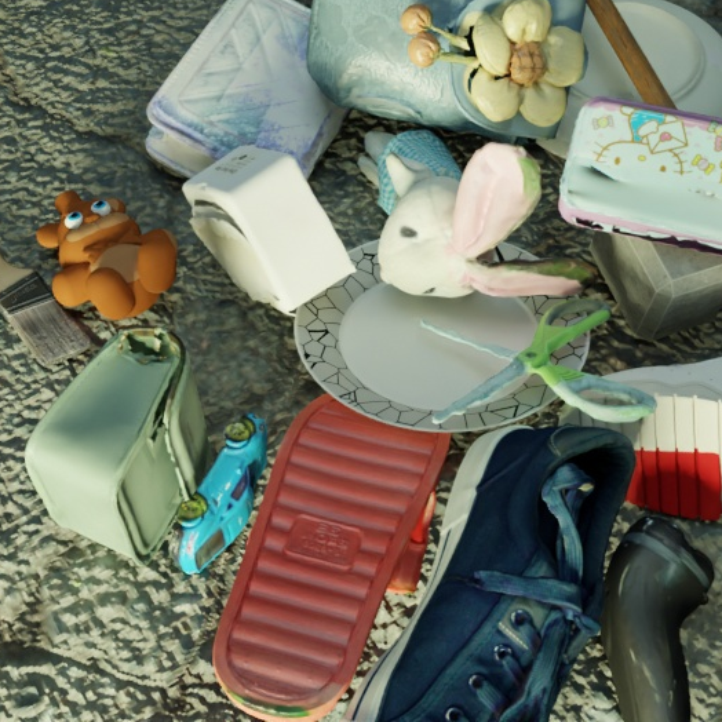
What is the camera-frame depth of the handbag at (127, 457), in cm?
75.2
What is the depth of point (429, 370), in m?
0.818
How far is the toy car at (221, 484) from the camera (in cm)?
76.9
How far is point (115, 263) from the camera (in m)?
0.856
